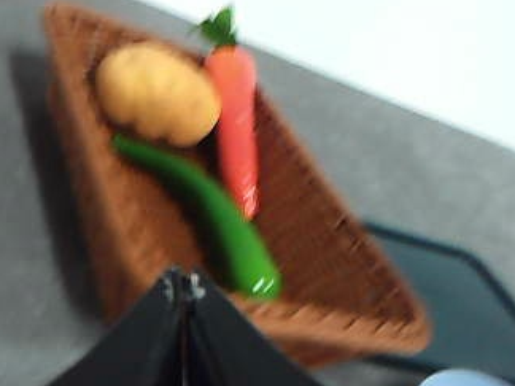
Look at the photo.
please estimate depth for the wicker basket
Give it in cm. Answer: 32.3 cm.
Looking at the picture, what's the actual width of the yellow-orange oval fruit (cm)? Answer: 9.2 cm.
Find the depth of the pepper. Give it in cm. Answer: 44.1 cm.
